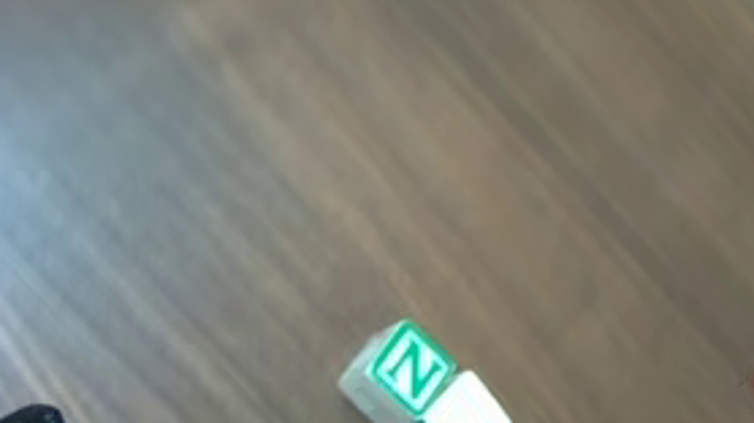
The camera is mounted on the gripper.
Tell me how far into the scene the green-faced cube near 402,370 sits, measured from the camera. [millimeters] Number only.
344

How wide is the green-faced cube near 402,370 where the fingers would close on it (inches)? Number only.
1.3

